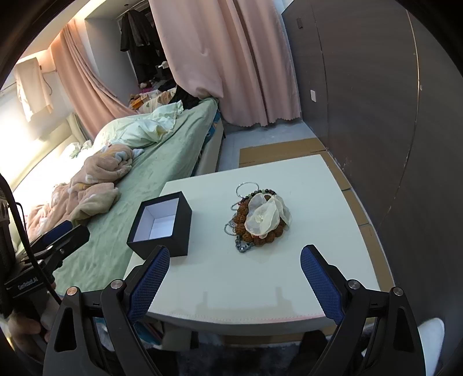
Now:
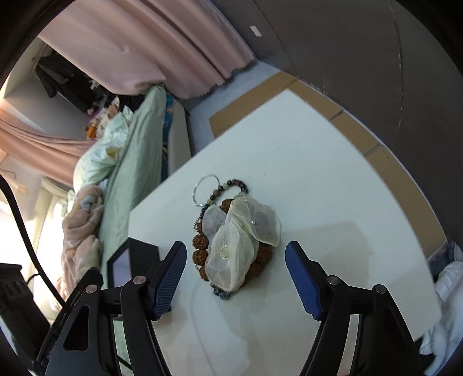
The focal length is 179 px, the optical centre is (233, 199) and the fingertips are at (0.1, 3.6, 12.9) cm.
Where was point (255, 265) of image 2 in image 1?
[272, 233]
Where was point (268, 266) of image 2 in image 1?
[278, 239]
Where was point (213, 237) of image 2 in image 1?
[255, 209]
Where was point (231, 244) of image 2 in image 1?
[266, 215]
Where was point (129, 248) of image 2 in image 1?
[179, 198]
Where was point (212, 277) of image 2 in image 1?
[249, 228]
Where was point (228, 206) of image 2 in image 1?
[268, 197]
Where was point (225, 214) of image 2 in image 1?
[266, 200]
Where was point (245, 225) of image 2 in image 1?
[279, 207]
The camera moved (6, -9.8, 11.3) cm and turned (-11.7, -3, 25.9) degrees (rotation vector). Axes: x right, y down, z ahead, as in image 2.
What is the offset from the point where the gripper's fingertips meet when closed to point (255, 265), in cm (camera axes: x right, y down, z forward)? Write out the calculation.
Match in image 1: (272, 233)
Lens distortion: small
Without the rotation = (272, 233) rotated by (11.7, 3, -25.9) degrees = (284, 175)
Disparity in y = 175 - 265 = -90 px
Pixels from centre = 175 - 199 = -24 px
Depth = (focal length * move down - pixels from centre * move ahead) / disparity = (179 * (-9.8) - (-24) * 11.3) / (-90) = (-1754.2 - (-271.2)) / (-90) = -1483 / (-90) = 16.5 cm
Right of the camera: about 2.1 cm
Down from the camera: about 6.5 cm
From the fingertips = (right, down, depth) - fingertips = (2.1, 6.5, 16.5) - (0.1, 3.6, 12.9) = (2.0, 2.9, 3.6) cm
Would the fingertips close on that exact spot? no
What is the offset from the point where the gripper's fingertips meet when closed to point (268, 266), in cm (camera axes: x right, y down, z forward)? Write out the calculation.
Match in image 1: (278, 239)
Lens distortion: small
Without the rotation = (278, 239) rotated by (11.7, 3, -25.9) degrees = (292, 178)
Disparity in y = 178 - 266 = -88 px
Pixels from centre = 178 - 199 = -21 px
Depth = (focal length * move down - pixels from centre * move ahead) / disparity = (179 * (-9.8) - (-21) * 11.3) / (-88) = (-1754.2 - (-237.3)) / (-88) = -1516.9 / (-88) = 17.2 cm
Right of the camera: about 3.6 cm
Down from the camera: about 6.9 cm
From the fingertips = (right, down, depth) - fingertips = (3.6, 6.9, 17.2) - (0.1, 3.6, 12.9) = (3.5, 3.3, 4.3) cm
Would the fingertips close on that exact spot? no
